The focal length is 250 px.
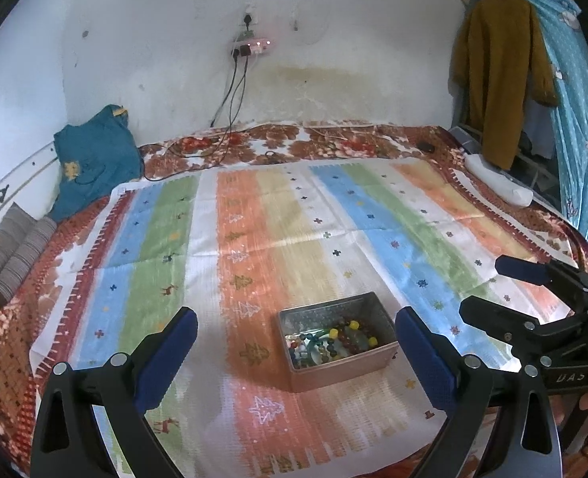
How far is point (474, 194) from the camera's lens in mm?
759

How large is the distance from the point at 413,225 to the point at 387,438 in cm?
49.9

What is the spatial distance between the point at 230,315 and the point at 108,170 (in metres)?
0.767

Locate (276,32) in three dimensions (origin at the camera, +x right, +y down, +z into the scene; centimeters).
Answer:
(-7.8, -87.5, 76.6)

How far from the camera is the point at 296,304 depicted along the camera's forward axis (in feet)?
1.275

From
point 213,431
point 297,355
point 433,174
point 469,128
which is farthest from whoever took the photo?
point 469,128

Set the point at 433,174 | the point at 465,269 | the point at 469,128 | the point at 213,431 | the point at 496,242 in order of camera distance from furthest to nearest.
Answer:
the point at 469,128 → the point at 433,174 → the point at 496,242 → the point at 465,269 → the point at 213,431

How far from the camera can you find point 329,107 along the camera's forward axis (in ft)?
3.404

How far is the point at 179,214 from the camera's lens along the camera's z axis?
0.579m

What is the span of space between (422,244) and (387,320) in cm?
29.7

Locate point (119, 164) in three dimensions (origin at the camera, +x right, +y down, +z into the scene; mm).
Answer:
(-663, -286, 727)

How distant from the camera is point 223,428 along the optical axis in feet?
0.709

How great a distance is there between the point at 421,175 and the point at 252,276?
0.758m

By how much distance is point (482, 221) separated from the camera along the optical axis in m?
0.605

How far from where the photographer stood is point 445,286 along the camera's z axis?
411 mm

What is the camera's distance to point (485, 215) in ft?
2.096

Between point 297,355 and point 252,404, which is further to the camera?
point 297,355

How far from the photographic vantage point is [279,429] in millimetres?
223

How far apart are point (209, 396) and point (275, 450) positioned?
0.108 meters

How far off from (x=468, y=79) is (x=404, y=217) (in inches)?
40.06

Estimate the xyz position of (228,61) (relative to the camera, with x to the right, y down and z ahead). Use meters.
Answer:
(-0.280, -0.756, 0.818)

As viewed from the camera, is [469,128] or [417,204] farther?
[469,128]

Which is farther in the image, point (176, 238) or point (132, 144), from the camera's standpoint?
point (132, 144)
